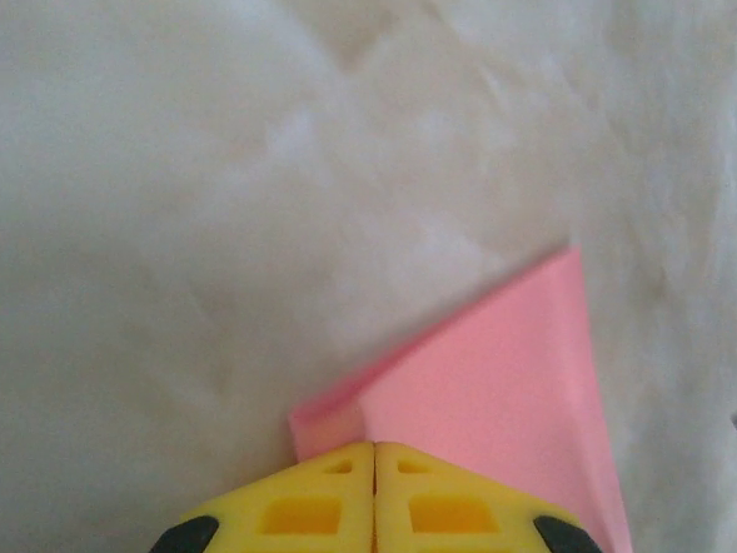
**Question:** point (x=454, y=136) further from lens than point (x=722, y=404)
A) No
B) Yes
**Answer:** A) No

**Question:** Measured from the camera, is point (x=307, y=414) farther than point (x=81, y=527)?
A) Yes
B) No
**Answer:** A) Yes

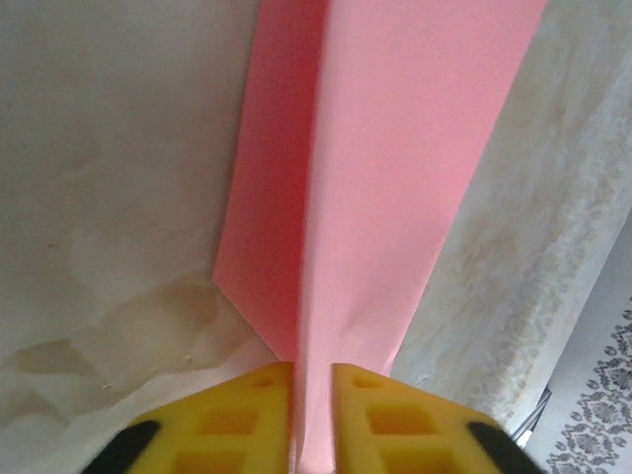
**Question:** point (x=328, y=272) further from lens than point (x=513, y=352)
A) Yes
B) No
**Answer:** B) No

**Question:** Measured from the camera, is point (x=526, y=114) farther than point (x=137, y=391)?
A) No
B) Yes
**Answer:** B) Yes

